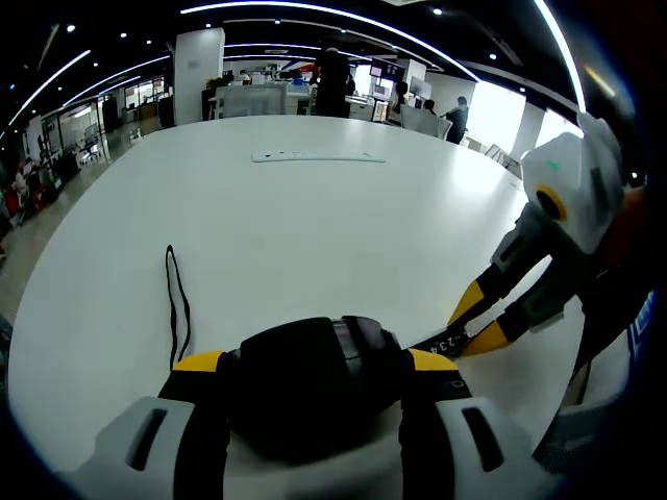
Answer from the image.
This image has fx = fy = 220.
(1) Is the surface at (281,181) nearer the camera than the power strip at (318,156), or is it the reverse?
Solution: The surface at (281,181) is nearer the lens.
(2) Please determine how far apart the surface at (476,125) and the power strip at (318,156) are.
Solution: roughly 5959 millimeters
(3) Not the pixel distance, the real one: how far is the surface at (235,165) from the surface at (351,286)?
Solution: Estimated: 321 millimeters.
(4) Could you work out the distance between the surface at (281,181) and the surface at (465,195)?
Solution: Roughly 415 millimeters in a straight line.
